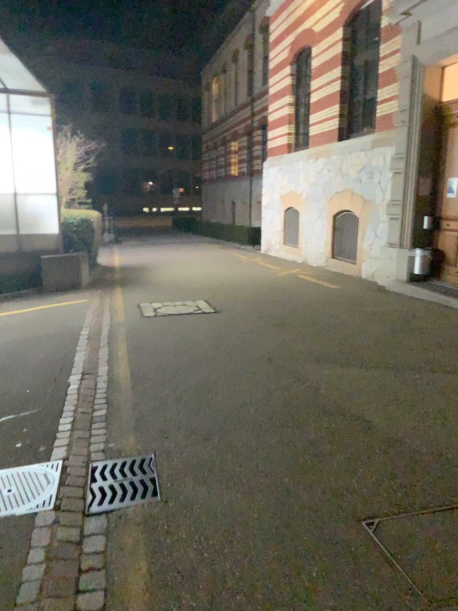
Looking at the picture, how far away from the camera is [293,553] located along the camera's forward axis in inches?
86.7

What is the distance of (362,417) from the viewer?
3.56m

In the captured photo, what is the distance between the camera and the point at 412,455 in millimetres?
3008

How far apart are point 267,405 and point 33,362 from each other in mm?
2409

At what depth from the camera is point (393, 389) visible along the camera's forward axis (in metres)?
4.07

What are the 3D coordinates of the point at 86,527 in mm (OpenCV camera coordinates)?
(-682, 1096, 2441)

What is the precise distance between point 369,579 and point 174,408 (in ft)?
6.78

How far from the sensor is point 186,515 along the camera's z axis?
2.50m

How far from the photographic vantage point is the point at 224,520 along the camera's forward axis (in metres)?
2.45

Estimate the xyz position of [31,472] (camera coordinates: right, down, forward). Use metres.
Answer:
(-1.12, 0.99, 2.91)

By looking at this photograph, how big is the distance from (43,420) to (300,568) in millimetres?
2242

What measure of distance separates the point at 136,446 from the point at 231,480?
753mm

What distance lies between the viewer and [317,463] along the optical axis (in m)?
2.96

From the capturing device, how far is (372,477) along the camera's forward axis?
2791 mm

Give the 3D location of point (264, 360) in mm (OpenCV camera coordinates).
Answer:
(359, 602, 4973)

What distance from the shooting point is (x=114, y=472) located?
2928 mm
